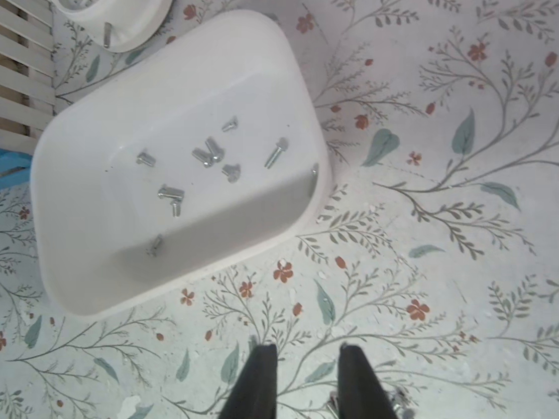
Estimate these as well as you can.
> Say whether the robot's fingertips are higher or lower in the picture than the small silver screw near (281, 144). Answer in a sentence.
In the picture, the robot's fingertips appear lower than the small silver screw near (281, 144).
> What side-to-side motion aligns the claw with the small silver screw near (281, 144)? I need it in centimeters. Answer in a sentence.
Lining my fingers up with the small silver screw near (281, 144) takes a sideways move of 2.3 cm to the left.
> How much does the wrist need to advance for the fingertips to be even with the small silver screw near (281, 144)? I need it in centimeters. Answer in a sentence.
Measured along the approach axis, the fingertips are short of the small silver screw near (281, 144) by 20.8 cm.
